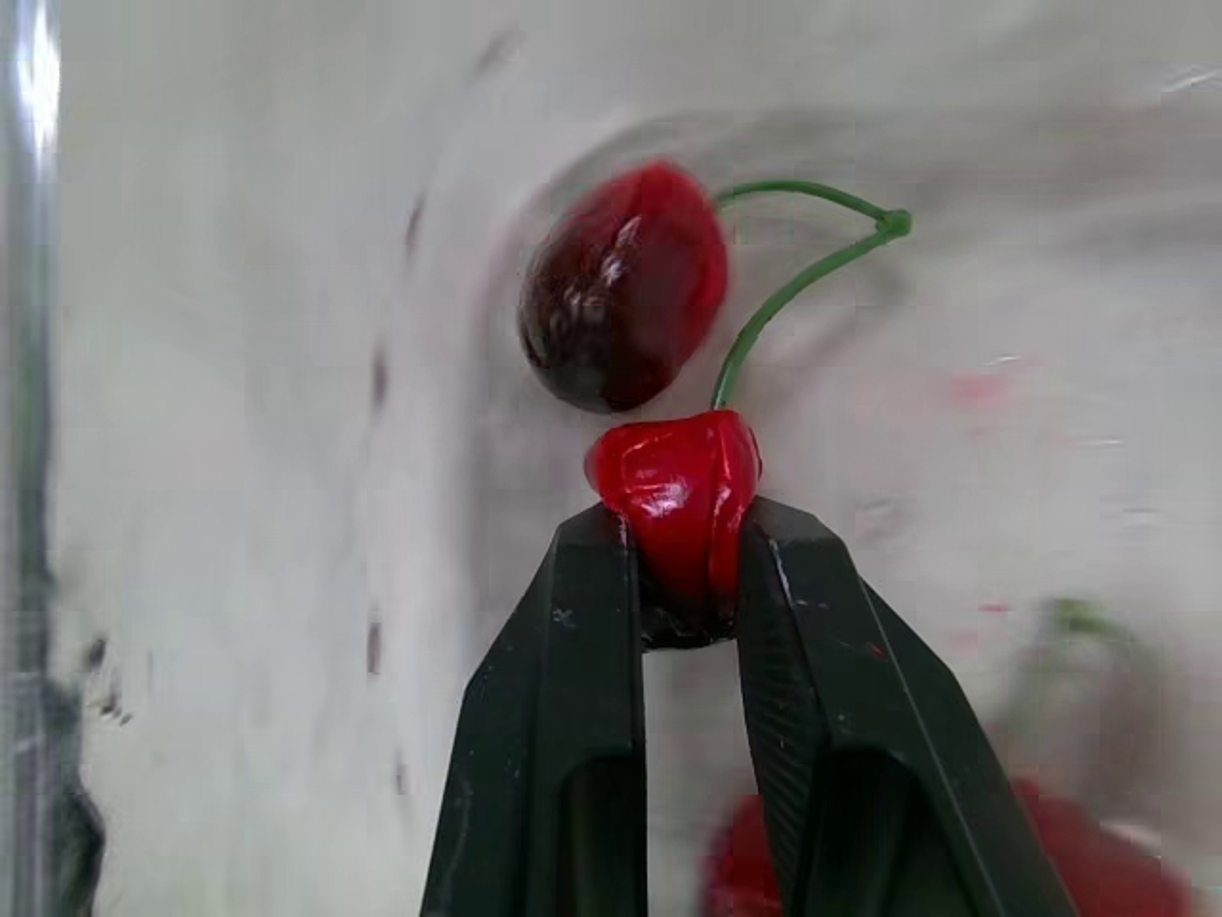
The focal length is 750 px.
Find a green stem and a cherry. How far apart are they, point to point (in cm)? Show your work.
Green stem: at (892, 224), depth: about 11.0 cm
Cherry: at (625, 285), depth: about 10.3 cm
Gap in the image plane: about 4.1 cm
Depth gap = 11.0 - 10.3 = 0.7 cm
Total distance = sqrt(gap in the image plane^2 + depth gap^2) = sqrt(4.1^2 + 0.7^2) = 4.2 cm
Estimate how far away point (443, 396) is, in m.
0.126
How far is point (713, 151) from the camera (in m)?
0.114
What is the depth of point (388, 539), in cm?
12.9
